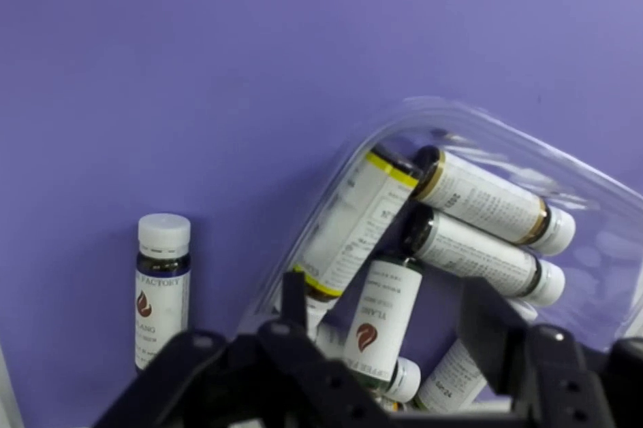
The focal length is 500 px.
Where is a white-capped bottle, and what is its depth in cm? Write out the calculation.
Pixel: (164, 228)
Endpoints: (136, 291), (189, 293)
Size in the image = sqrt((189 - 136)**2 + (293 - 291)**2) = 53 px
Actual size ~ 2.3 cm
Distance = focal length * actual size / size in the image = 500 * 2.3 / 53 = 21.7 cm
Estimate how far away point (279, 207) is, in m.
0.233
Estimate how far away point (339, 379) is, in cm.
9.8
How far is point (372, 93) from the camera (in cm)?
21.5
